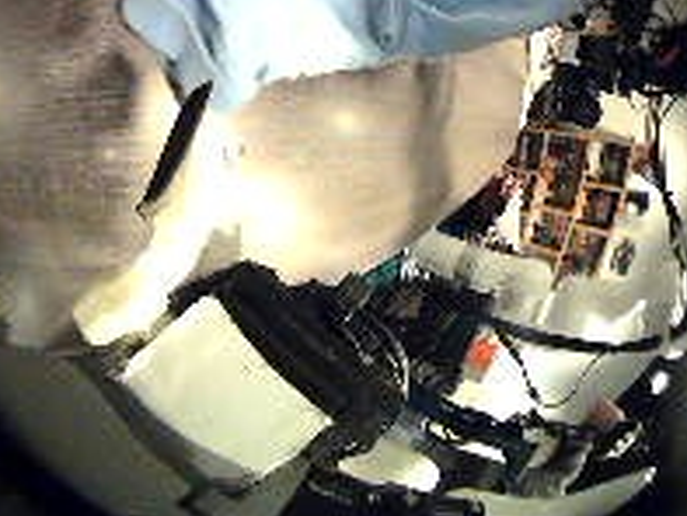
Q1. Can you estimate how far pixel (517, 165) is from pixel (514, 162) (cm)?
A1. about 5.7 centimeters

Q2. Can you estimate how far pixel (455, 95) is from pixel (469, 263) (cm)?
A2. about 35.5 centimeters

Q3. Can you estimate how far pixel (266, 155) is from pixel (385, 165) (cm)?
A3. about 16.3 centimeters

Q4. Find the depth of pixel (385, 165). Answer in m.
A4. about 0.312 meters

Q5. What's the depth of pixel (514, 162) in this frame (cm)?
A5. about 208.5 centimeters

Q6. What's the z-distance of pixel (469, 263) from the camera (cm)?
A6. about 56.7 centimeters

